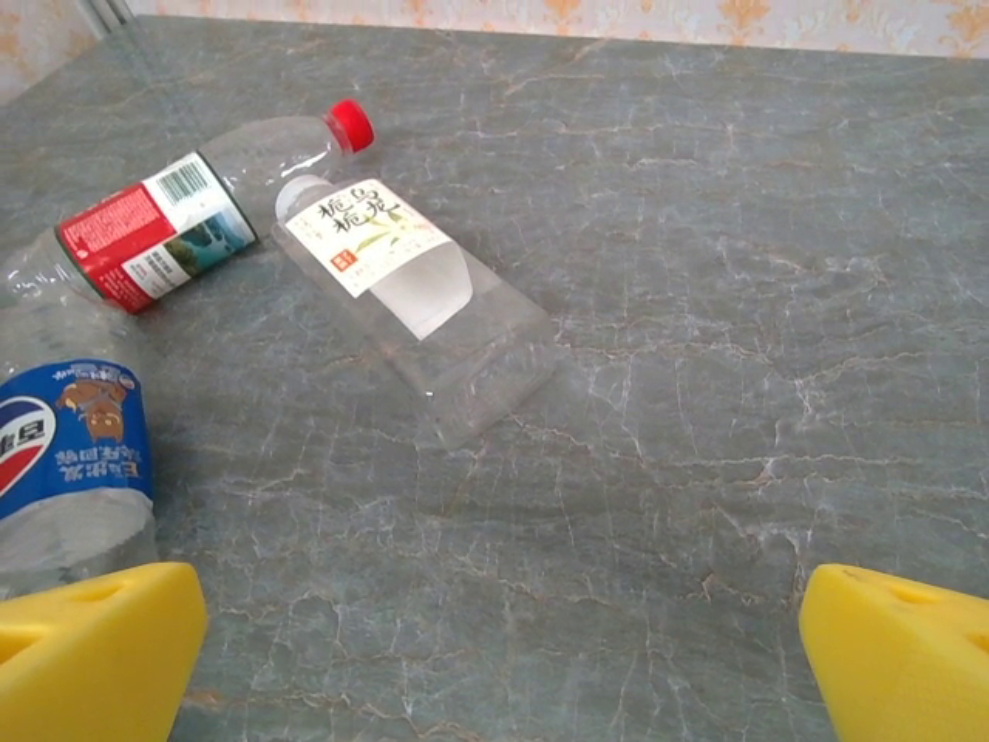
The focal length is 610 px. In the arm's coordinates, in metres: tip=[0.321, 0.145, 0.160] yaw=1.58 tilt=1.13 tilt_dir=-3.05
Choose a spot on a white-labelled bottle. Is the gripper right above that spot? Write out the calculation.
White-labelled bottle: at (387, 263)
Spot straight below the gripper: (572, 726)
Error right in the picture ≈ -0.069 m
Error up in the picture ≈ 0.184 m
Picture right, in the arm's axes = (cos(yaw), sin(yaw)) = (cos(1.58), sin(1.58)) = (-0.009, 1.000)
Picture up, in the arm's axes = (-sin(yaw), cos(yaw)) = (-1.000, -0.009)
Move = error right × picture right + error up × picture up = -0.069 × (-0.009, 1.000) + 0.184 × (-1.000, -0.009) = (-0.183, -0.071) m
Target = tip + move = (0.321, 0.145) + (-0.183, -0.071) = (0.138, 0.074) m
Length of the move = √((-0.183)² + (-0.071)²) = 0.196 m
Lined up (within 0.02 m)? 0.196 ≥ 0.02, so no
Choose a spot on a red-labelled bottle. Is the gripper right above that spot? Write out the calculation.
Red-labelled bottle: at (155, 232)
Spot straight below the gripper: (572, 726)
Error right in the picture ≈ -0.213 m
Error up in the picture ≈ 0.239 m
Picture right, in the arm's axes = (cos(yaw), sin(yaw)) = (cos(1.58), sin(1.58)) = (-0.009, 1.000)
Picture up, in the arm's axes = (-sin(yaw), cos(yaw)) = (-1.000, -0.009)
Move = error right × picture right + error up × picture up = -0.213 × (-0.009, 1.000) + 0.239 × (-1.000, -0.009) = (-0.237, -0.215) m
Target = tip + move = (0.321, 0.145) + (-0.237, -0.215) = (0.084, -0.070) m
Length of the move = √((-0.237)² + (-0.215)²) = 0.320 m
Lined up (within 0.02 m)? 0.320 ≥ 0.02, so no
